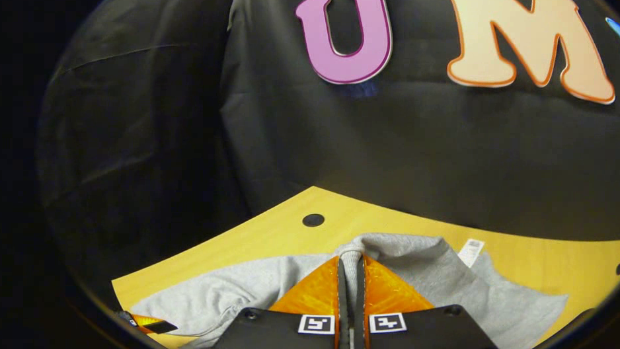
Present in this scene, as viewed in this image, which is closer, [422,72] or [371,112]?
[422,72]

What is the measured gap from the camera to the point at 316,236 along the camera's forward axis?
485 mm

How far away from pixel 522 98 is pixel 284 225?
63.8 centimetres

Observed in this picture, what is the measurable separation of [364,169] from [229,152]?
0.727 m

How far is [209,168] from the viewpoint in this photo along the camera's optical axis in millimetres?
901

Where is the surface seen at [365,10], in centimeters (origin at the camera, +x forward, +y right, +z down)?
(30.4, 9.3, -38.6)

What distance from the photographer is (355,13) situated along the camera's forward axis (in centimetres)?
32.6

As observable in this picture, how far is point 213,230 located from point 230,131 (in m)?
0.555

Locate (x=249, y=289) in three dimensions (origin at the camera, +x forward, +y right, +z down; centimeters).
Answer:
(34.0, -12.8, 25.0)

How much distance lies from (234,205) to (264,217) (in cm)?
52.3

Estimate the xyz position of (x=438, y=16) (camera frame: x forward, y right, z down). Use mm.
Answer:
(225, 215, -328)

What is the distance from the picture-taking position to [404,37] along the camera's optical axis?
0.965 feet

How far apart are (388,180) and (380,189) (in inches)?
1.66

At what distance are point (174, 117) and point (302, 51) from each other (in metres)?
0.563

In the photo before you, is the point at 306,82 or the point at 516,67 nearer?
the point at 516,67

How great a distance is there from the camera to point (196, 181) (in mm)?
852

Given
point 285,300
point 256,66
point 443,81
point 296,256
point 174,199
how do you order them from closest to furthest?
1. point 285,300
2. point 443,81
3. point 296,256
4. point 256,66
5. point 174,199

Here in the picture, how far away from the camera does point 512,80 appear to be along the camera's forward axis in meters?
0.190

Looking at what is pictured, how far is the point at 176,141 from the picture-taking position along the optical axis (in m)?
0.720

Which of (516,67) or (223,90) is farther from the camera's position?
(223,90)

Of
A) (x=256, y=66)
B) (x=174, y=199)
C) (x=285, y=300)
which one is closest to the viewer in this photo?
(x=285, y=300)

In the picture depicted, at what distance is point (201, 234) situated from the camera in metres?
0.906

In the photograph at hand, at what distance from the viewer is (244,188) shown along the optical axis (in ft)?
3.461
